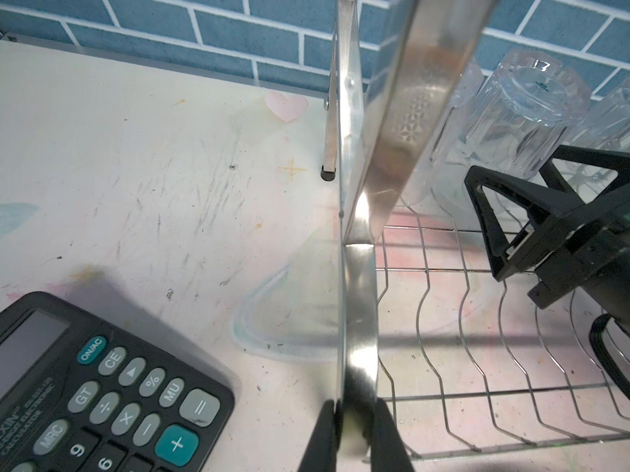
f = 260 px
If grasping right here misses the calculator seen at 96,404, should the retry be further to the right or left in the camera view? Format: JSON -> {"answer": "left"}
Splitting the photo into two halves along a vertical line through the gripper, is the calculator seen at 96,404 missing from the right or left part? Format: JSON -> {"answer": "right"}
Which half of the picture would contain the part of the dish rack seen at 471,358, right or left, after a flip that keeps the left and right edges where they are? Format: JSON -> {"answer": "right"}
